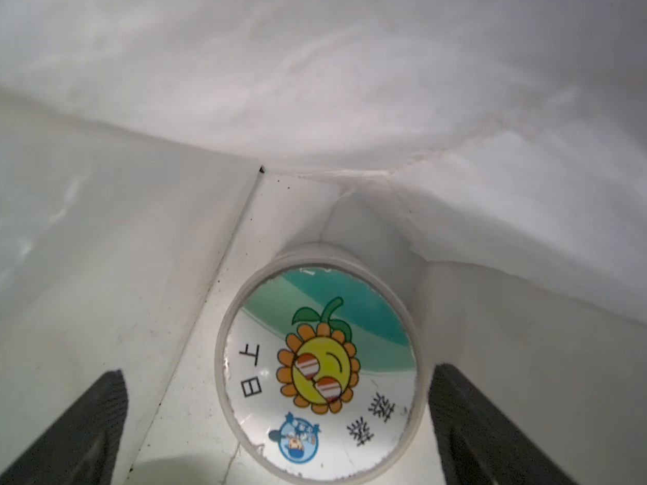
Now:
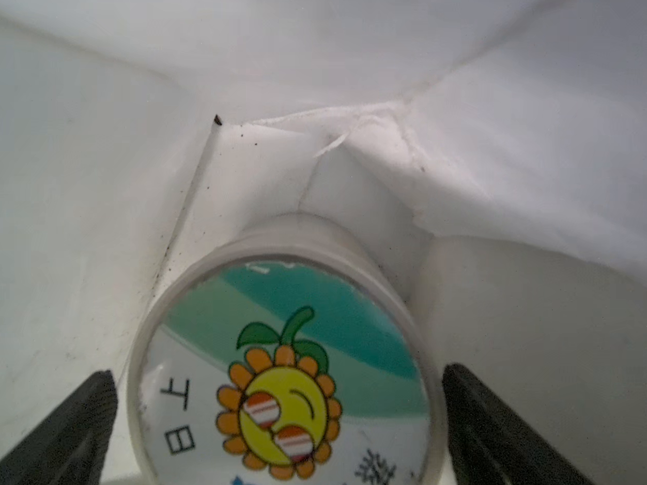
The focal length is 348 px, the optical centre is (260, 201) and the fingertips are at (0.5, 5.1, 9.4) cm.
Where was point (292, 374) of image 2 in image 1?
[328, 341]
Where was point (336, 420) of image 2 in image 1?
[356, 373]
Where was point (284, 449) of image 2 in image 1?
[321, 393]
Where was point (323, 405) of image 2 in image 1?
[348, 363]
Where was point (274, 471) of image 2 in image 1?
[314, 408]
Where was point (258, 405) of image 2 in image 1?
[305, 363]
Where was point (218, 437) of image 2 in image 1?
[277, 385]
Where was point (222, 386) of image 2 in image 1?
[281, 349]
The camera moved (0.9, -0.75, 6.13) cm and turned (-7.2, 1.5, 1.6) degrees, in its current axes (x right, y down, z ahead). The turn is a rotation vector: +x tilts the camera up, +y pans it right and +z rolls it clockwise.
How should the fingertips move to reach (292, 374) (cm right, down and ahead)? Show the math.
Match in image 1: (328, 341)
Lens distortion: small
Without the rotation = (328, 341) rotated by (7.2, -1.5, -1.6) degrees = (319, 290)
Parallax in y = 290 - 374 = -84 px
Pixels from centre = 290 - 201 = 89 px
Depth = (focal length * move down - pixels from centre * move ahead) / parallax = (348 * (-0.75) - 89 * 6.13) / (-84) = (-261 - 545.57) / (-84) = -806.57 / (-84) = 9.6 cm
Right of the camera ≈ 0.9 cm
Down from the camera ≈ 4.5 cm
Offset = (right, down, depth) - fingertips = (0.9, 4.5, 9.6) - (0.5, 5.1, 9.4) = (0.4, -0.6, 0.2) cm
Is that point where the fingertips would close? yes
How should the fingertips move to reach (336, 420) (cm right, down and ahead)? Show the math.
Match in image 1: (356, 373)
Lens distortion: small
Without the rotation = (356, 373) rotated by (7.2, -1.5, -1.6) degrees = (346, 318)
Parallax in y = 318 - 420 = -102 px
Pixels from centre = 318 - 201 = 117 px
Depth = (focal length * move down - pixels from centre * move ahead) / parallax = (348 * (-0.75) - 117 * 6.13) / (-102) = (-261 - 717.21) / (-102) = -978.21 / (-102) = 9.6 cm
Right of the camera ≈ 2.1 cm
Down from the camera ≈ 5.6 cm
Offset = (right, down, depth) - fingertips = (2.1, 5.6, 9.6) - (0.5, 5.1, 9.4) = (1.6, 0.5, 0.2) cm
Is that point where the fingertips would close? yes
